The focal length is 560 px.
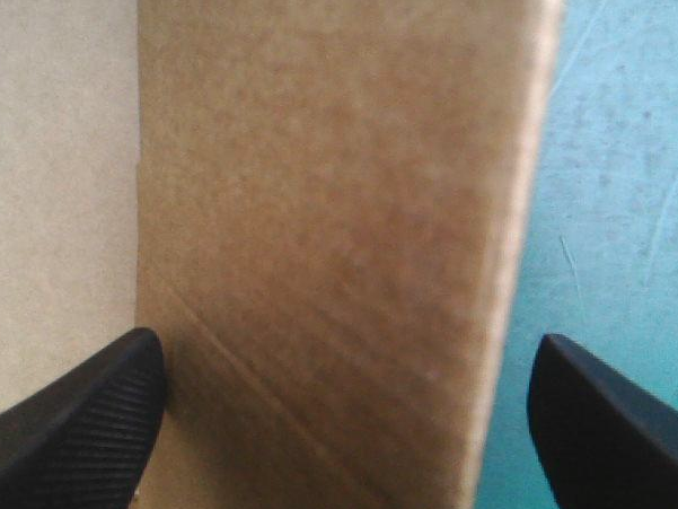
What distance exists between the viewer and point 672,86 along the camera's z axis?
14.7 cm

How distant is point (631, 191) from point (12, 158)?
175 millimetres

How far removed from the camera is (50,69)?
6.08 inches

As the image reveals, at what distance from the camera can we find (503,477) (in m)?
0.180

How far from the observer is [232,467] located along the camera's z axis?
106mm

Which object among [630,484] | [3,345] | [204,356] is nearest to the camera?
[630,484]

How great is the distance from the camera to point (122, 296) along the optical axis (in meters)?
0.170

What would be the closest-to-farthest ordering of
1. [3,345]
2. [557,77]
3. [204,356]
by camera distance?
[204,356] < [557,77] < [3,345]

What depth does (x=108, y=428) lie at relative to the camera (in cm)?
9.8

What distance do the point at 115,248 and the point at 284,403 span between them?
3.96 inches

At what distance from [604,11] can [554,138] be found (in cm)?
3.4

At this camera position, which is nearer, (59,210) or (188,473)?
(188,473)

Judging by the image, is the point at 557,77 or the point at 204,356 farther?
the point at 557,77

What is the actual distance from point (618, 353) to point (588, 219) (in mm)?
42

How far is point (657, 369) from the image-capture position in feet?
0.549

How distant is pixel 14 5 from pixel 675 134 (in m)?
0.183

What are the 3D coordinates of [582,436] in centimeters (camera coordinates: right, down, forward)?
(4.3, 3.2, 10.1)

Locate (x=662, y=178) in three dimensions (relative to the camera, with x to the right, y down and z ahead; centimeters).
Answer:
(8.9, -2.1, 15.3)

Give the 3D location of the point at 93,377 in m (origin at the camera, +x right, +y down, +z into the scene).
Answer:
(-0.041, 0.021, 0.096)

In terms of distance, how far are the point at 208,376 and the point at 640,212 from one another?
0.405 ft

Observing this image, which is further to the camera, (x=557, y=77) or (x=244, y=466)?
(x=557, y=77)

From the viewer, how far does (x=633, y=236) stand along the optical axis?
0.158 m

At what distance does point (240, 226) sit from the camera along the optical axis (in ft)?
0.311
